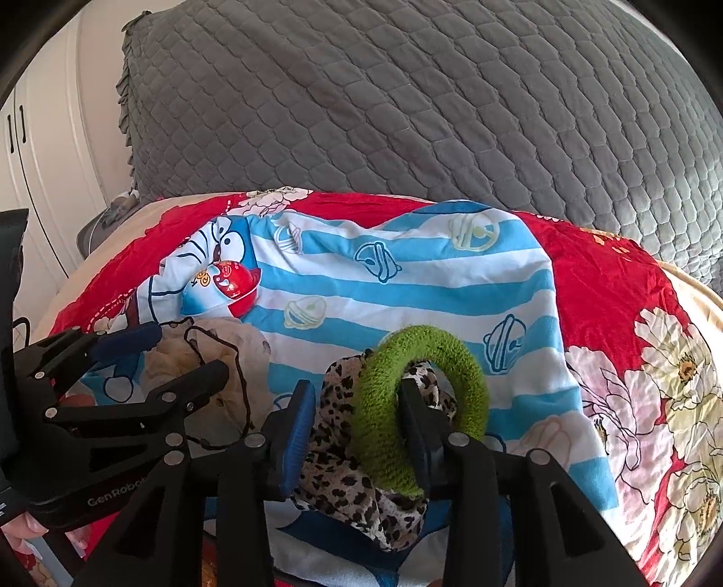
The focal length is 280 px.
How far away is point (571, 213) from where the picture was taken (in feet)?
1.10

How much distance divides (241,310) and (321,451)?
0.13 meters

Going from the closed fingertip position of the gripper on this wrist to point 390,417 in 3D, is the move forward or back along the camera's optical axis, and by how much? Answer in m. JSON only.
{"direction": "back", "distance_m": 0.024}

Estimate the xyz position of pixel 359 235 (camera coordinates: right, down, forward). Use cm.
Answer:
(0.0, -6.3, 21.1)

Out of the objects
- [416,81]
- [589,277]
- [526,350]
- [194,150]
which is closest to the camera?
[526,350]

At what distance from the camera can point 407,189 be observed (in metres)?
0.40

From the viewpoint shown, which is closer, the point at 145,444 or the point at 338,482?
the point at 145,444

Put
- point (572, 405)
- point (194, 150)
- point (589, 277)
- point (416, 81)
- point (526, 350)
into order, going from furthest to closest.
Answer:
point (194, 150) > point (416, 81) > point (589, 277) > point (526, 350) > point (572, 405)

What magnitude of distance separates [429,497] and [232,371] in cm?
11.9

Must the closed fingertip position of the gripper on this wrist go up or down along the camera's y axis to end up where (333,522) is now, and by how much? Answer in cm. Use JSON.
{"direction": "down", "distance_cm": 6.1}

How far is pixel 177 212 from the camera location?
0.37 meters

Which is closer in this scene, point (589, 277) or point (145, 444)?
point (145, 444)

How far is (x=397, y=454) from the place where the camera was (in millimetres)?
97

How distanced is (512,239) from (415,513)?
0.568 ft

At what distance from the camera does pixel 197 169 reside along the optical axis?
446mm

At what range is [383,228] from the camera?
0.731ft

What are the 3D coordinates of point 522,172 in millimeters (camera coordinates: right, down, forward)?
(248, -219, 329)

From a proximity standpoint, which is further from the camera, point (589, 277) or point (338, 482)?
point (589, 277)

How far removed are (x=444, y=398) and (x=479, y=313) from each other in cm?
8.1

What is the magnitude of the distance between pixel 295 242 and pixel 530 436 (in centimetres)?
22.3

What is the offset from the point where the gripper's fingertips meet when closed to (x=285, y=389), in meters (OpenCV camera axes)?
(-0.047, 0.010, 0.036)

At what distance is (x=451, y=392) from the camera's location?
136mm

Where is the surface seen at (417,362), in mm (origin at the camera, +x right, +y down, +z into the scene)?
(28, 23, 133)

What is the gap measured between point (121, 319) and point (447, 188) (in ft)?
1.44

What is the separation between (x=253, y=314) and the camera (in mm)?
214

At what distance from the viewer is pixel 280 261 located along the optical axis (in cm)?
24.0

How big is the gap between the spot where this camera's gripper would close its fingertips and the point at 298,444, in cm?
4.9
